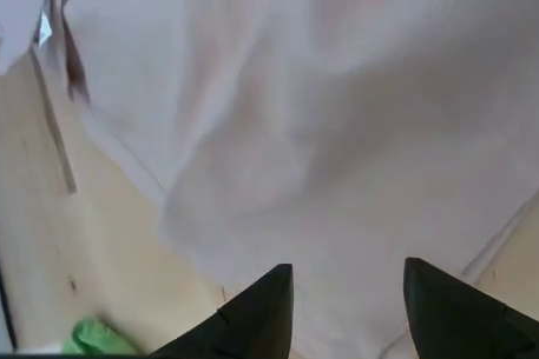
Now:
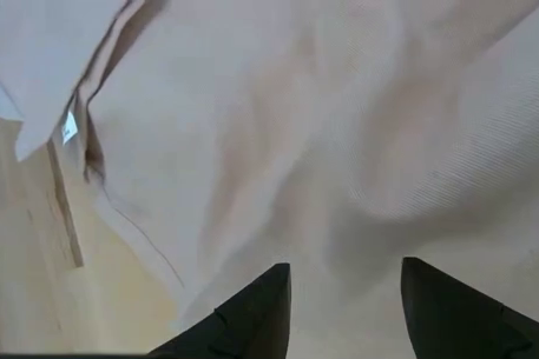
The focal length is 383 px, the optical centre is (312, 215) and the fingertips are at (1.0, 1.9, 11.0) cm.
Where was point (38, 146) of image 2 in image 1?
[17, 58]
